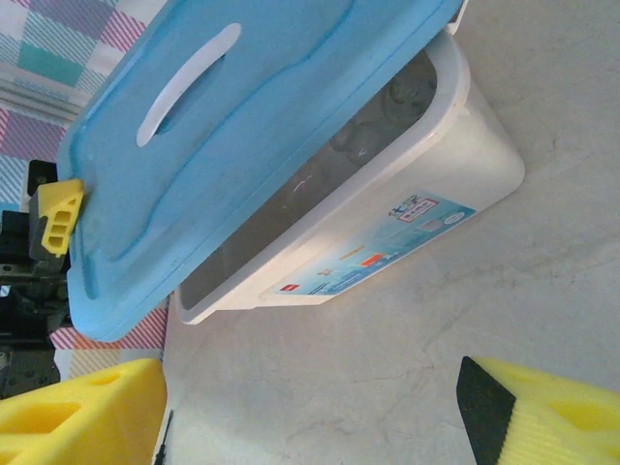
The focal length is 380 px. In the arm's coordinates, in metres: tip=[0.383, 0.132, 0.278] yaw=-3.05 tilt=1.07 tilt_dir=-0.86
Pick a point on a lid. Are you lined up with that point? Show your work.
Lid: pixel (241, 126)
Where the gripper would land if lowered vertically: (587, 366)
Error right in the image ≈ -0.091 m
Error up in the image ≈ 0.135 m
Image right, in the arm's axes = (cos(yaw), sin(yaw)) = (cos(-3.05), sin(-3.05)) = (-0.996, -0.091)
Image up, in the arm's axes = (-sin(yaw), cos(yaw)) = (0.091, -0.996)
Move = error right × image right + error up × image up = -0.091 × (-0.996, -0.091) + 0.135 × (0.091, -0.996) = (0.103, -0.126) m
Target = tip + move = (0.383, 0.132) + (0.103, -0.126) = (0.486, 0.006) m
Distance to move = √(0.103² + (-0.126)²) = 0.163 m
Lined up (within 0.02 m)? 0.163 ≥ 0.02, so no
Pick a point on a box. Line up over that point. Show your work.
Box: pixel (455, 166)
Where the gripper would land if lowered vertically: (587, 366)
Error right in the image ≈ -0.023 m
Error up in the image ≈ 0.126 m
Image right, in the arm's axes = (cos(yaw), sin(yaw)) = (cos(-3.05), sin(-3.05)) = (-0.996, -0.091)
Image up, in the arm's axes = (-sin(yaw), cos(yaw)) = (0.091, -0.996)
Move = error right × image right + error up × image up = -0.023 × (-0.996, -0.091) + 0.126 × (0.091, -0.996) = (0.034, -0.123) m
Target = tip + move = (0.383, 0.132) + (0.034, -0.123) = (0.417, 0.009) m
Distance to move = √(0.034² + (-0.123)²) = 0.128 m
Lined up already (within 0.02 m)? 0.128 ≥ 0.02, so no
